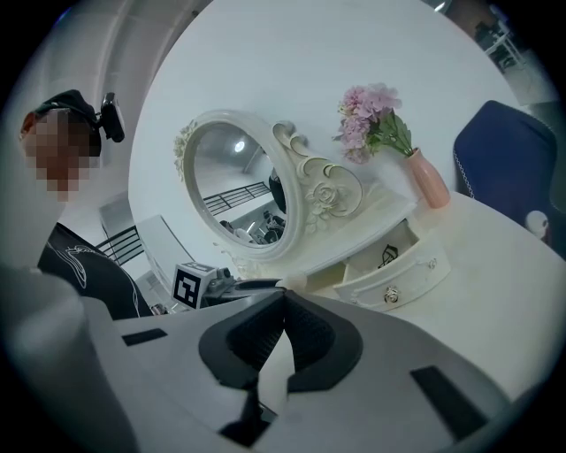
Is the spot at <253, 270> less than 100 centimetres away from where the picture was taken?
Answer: yes
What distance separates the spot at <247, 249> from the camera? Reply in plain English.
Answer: Estimated at 57.6 centimetres.
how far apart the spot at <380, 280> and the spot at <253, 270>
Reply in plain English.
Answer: About 54.4 centimetres, straight-line.
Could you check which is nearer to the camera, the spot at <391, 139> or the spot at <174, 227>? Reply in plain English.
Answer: the spot at <391, 139>
